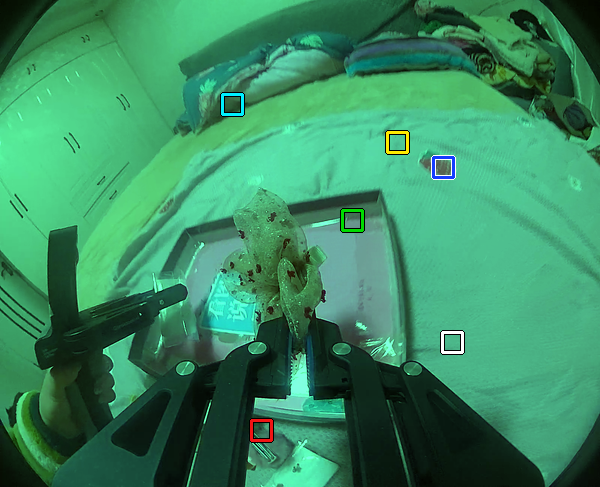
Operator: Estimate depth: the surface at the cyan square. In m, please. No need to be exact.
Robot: 1.04
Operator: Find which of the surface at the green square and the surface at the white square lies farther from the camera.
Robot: surface at the green square
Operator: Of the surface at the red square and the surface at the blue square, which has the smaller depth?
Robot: surface at the red square
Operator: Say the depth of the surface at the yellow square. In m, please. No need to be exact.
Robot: 0.35
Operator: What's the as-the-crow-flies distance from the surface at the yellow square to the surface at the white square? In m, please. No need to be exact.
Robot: 0.33
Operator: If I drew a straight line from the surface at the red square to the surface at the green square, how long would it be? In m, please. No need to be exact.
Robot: 0.25
